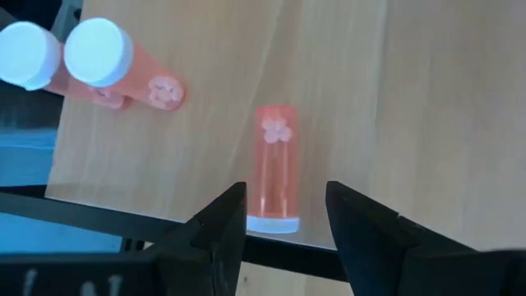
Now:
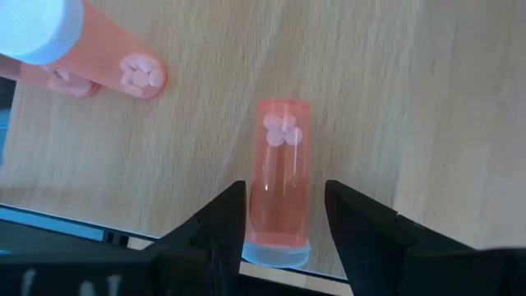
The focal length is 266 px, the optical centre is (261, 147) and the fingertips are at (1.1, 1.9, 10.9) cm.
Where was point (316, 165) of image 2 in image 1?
[303, 157]
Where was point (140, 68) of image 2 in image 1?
[164, 87]
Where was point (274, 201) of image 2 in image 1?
[270, 187]
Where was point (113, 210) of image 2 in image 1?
[141, 200]
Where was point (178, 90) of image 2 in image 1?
[193, 101]
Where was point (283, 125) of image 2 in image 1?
[276, 126]
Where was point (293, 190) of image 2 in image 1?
[285, 177]
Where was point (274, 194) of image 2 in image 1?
[269, 181]
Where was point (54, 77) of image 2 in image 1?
[97, 94]
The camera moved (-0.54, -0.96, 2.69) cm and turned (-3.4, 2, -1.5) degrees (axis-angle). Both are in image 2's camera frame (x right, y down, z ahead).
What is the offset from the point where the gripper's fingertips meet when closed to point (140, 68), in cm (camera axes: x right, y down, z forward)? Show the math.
Match in image 1: (164, 87)
Lens distortion: small
Corrected for the turn = (164, 87) rotated by (3.4, -2, 1.5) degrees = (154, 66)
Parallax in x = 154 - 140 = 14 px
Pixels from centre = 154 - 261 = -107 px
Depth = (focal length × move right - pixels from centre × move ahead) / parallax = (266 × (-0.54) - (-107) × 2.69) / 14 = (-143.64 - (-287.83)) / 14 = 144.19 / 14 = 10.3 cm
Right of the camera = (x - centre x) × depth / focal length = (140 - 261) × 10.3 / 266 = -4.7 cm
Down from the camera = (y - centre y) × depth / focal length = (68 - 147) × 10.3 / 266 = -3.1 cm
Offset = (right, down, depth) - fingertips = (-4.7, -3.1, 10.3) - (1.1, 1.9, 10.9) = (-5.8, -5.0, -0.6) cm
Between the fingers? no
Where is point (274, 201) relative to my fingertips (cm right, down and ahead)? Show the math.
Match in image 1: (270, 187)
Lens distortion: small
Corrected for the turn = (270, 187) rotated by (3.4, -2, 1.5) degrees = (260, 171)
Parallax in y = 171 - 201 = -30 px
Pixels from centre = 171 - 147 = 24 px
Depth = (focal length × move down - pixels from centre × move ahead) / parallax = (266 × (-0.96) - 24 × 2.69) / (-30) = (-255.36 - 64.56) / (-30) = -319.92 / (-30) = 10.7 cm
Right of the camera = (x - centre x) × depth / focal length = (274 - 261) × 10.7 / 266 = 0.5 cm
Down from the camera = (y - centre y) × depth / focal length = (201 - 147) × 10.7 / 266 = 2.2 cm
Offset = (right, down, depth) - fingertips = (0.5, 2.2, 10.7) - (1.1, 1.9, 10.9) = (-0.6, 0.3, -0.2) cm
Between the fingers? yes
